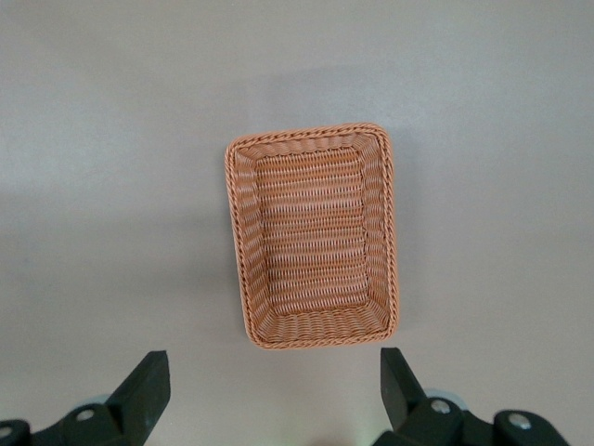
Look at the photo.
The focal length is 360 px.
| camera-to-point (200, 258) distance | 61.5 centimetres |
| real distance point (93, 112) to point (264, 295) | 41.1 centimetres |
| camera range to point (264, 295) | 61.3 centimetres |
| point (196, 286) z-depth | 62.4 centimetres |
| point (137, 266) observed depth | 62.2 centimetres |
